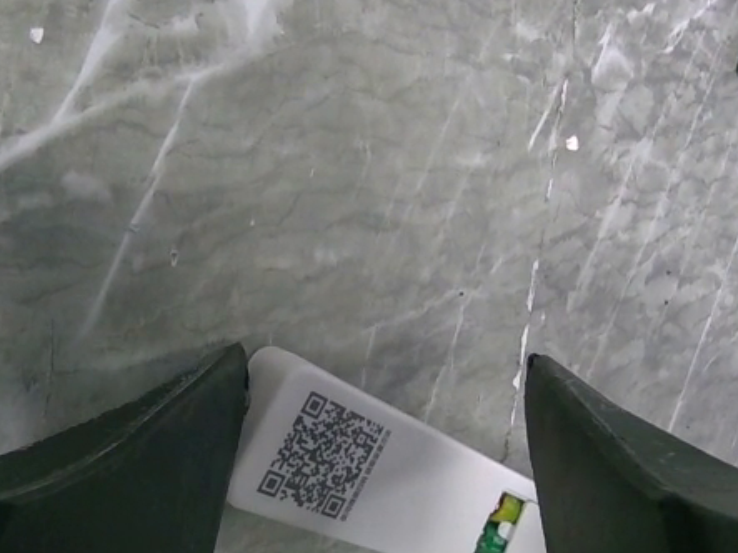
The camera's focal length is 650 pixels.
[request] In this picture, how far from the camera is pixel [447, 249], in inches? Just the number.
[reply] 7.7
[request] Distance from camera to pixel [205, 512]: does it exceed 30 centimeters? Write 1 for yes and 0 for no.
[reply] 0
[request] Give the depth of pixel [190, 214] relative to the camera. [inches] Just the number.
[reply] 5.9
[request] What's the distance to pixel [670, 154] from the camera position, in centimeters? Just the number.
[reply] 26.1
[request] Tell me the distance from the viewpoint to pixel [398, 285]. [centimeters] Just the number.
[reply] 18.7
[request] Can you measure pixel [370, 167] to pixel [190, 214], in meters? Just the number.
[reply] 0.051
